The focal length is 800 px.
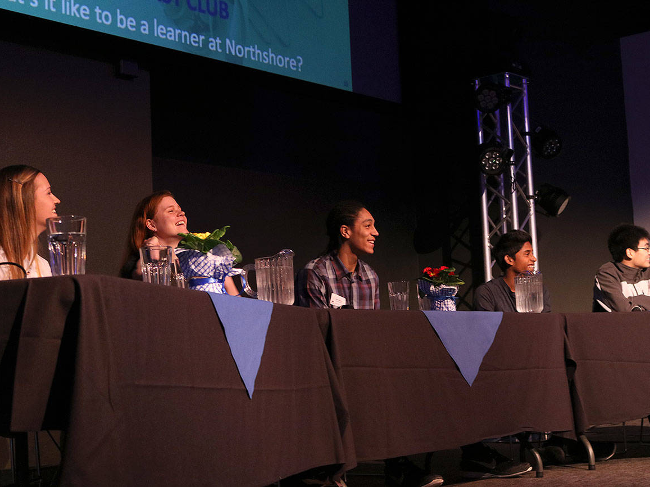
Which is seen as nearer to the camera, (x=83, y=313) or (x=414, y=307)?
(x=83, y=313)

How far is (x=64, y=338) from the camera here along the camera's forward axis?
1397 mm

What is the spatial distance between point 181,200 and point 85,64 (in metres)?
0.93

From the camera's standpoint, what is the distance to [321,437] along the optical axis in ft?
6.74

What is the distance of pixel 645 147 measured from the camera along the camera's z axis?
257 inches

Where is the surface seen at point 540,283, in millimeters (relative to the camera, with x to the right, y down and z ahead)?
(823, 153, 3033)

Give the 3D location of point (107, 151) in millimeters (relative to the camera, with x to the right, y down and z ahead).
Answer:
(-1158, -489, 4271)

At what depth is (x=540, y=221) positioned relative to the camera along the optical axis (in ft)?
20.0

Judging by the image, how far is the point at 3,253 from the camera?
7.61 ft

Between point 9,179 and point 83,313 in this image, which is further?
point 9,179

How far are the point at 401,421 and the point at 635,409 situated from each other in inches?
46.6

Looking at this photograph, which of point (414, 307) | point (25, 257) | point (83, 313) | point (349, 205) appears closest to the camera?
point (83, 313)

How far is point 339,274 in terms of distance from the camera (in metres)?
3.35

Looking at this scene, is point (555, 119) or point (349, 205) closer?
point (349, 205)

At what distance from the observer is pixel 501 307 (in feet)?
12.7

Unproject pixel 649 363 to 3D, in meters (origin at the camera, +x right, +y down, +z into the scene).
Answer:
(1.27, 0.47, 3.11)

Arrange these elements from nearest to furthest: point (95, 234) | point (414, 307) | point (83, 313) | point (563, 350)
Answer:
point (83, 313), point (563, 350), point (95, 234), point (414, 307)

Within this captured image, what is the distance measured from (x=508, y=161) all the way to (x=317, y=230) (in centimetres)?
139

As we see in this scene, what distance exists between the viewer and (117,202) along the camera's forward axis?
427 cm

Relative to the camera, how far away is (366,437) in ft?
7.34

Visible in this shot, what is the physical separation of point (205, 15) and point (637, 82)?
3907mm

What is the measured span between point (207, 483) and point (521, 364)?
1488 mm

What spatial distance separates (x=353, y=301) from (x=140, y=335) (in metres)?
1.90
